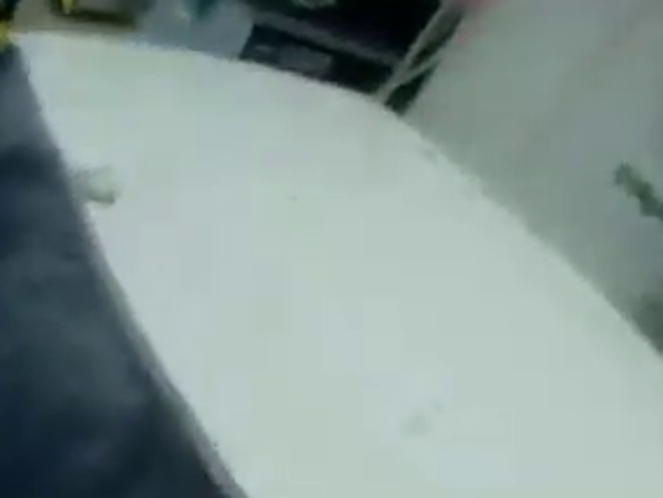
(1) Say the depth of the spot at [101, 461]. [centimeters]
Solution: About 16.8 centimeters from the camera.
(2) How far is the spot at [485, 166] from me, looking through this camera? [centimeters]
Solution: Estimated at 252.7 centimeters.
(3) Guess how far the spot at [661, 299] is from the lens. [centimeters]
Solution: Around 153.5 centimeters.
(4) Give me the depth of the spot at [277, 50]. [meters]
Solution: It's 2.211 meters away.
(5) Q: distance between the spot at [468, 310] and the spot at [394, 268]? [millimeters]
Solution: I get 78 millimeters.
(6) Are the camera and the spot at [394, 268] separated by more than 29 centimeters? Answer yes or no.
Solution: Yes
